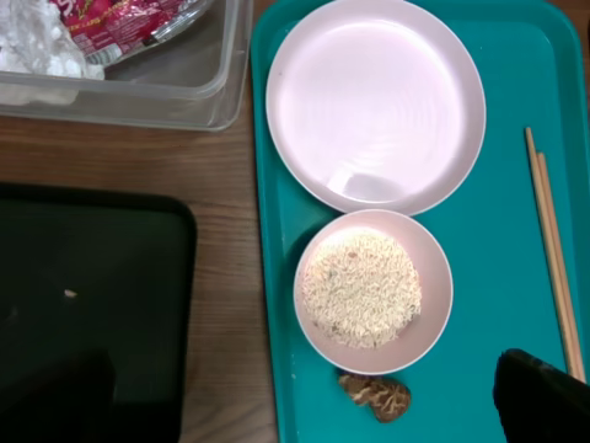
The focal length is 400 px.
- what in-plane offset gets the end effector aligned with the brown food scrap at (374, 391) in the wrist cam view
I need it in centimeters. Number only. Use signs: + is right and up.
= [+5.3, -17.8]
- The teal tray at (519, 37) within 20 centimetres of the fingers' ends? Return a boolean.
= false
- fingertips to the pale pink plate at (376, 97), forward component along the approach axis only? I need it in centimeters. Number only.
= 28.7
